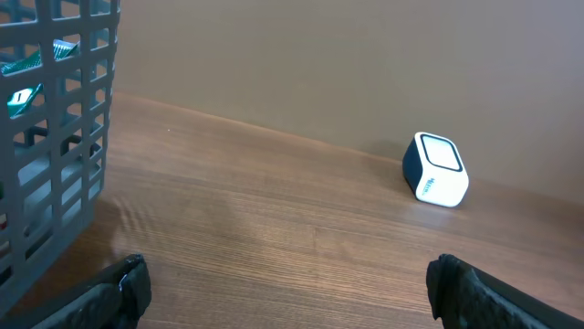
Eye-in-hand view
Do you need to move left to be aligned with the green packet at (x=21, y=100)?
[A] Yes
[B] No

A

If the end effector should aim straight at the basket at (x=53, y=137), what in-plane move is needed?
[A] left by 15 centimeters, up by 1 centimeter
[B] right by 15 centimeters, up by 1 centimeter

A

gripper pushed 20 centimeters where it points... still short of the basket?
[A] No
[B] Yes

A

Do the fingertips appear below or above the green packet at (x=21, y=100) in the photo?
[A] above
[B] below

B

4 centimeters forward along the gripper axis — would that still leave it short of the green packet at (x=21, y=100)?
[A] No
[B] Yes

B

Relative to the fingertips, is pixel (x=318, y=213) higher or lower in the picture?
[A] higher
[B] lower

A

